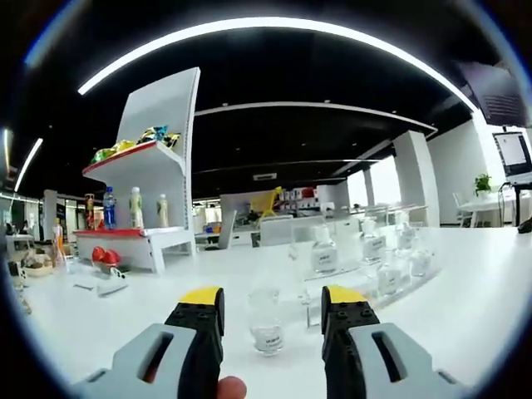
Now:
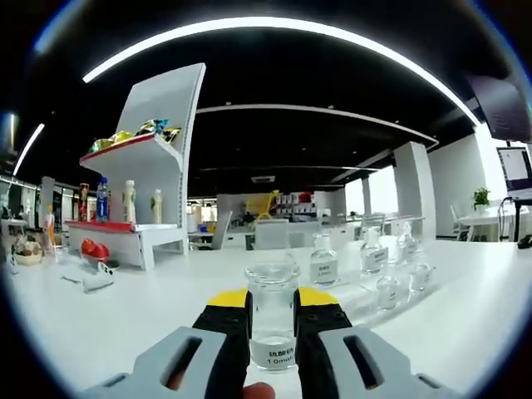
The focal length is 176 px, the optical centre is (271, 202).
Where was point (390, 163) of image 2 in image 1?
[390, 153]
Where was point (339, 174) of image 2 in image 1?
[340, 168]
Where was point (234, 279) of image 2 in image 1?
[242, 276]
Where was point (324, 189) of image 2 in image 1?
[326, 182]
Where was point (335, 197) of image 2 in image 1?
[338, 190]
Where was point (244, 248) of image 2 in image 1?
[251, 245]
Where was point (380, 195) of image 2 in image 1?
[382, 186]
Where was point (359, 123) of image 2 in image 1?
[357, 115]
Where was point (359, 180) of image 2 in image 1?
[361, 172]
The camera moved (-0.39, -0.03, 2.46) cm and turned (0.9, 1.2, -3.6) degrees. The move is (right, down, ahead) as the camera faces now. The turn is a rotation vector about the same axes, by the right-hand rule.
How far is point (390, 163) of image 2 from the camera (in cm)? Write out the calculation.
In image 1: (390, 153)
Lens distortion: too large to triangulate
Depth ≈ 424.2 cm
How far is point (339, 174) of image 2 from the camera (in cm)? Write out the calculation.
In image 1: (340, 168)
Lens distortion: too large to triangulate
Depth ≈ 527.6 cm
